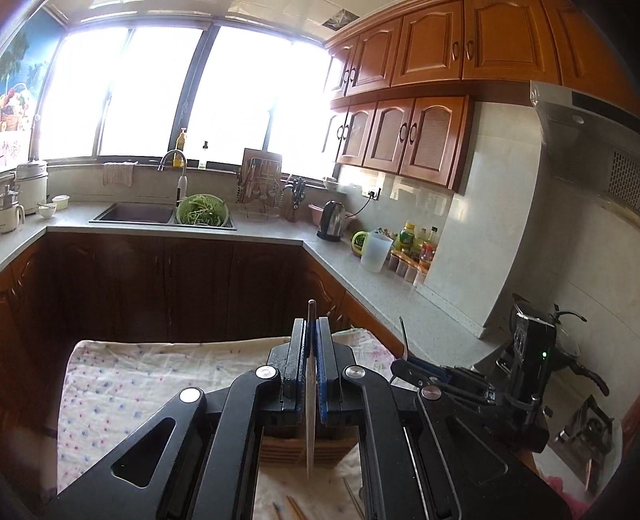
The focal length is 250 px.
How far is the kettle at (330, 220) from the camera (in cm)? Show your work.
Actual span: about 15.2 cm
Edges: (320, 217), (344, 224)
Apparent span = sqrt((344 - 320)^2 + (224 - 217)^2) = 25 px
Depth = focal length * actual span / apparent span = 250 * 15.2 / 25 = 152.0 cm
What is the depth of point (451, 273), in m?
0.873
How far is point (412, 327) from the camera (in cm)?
71.8
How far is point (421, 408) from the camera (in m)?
0.061
